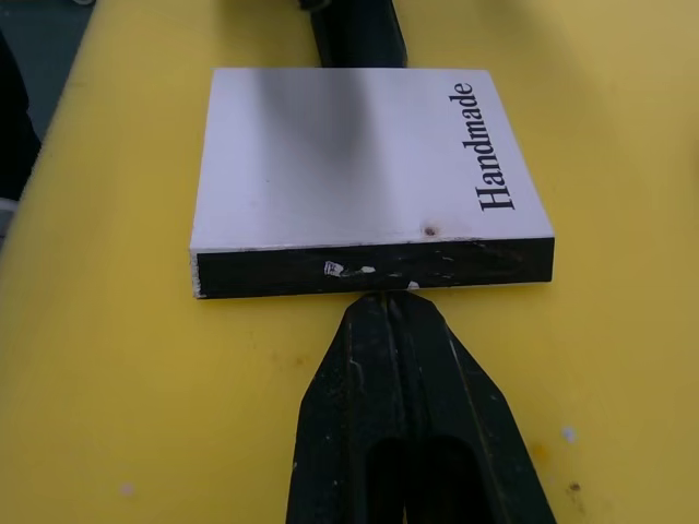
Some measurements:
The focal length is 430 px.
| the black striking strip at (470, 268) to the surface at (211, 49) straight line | 10.9cm |
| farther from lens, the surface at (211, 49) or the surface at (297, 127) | The surface at (211, 49) |
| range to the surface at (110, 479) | 7.8cm |
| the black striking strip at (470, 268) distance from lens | 10.0cm |
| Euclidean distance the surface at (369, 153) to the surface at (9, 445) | 9.8cm |
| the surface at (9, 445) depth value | 8.0cm |
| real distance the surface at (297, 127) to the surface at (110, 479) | 8.8cm |
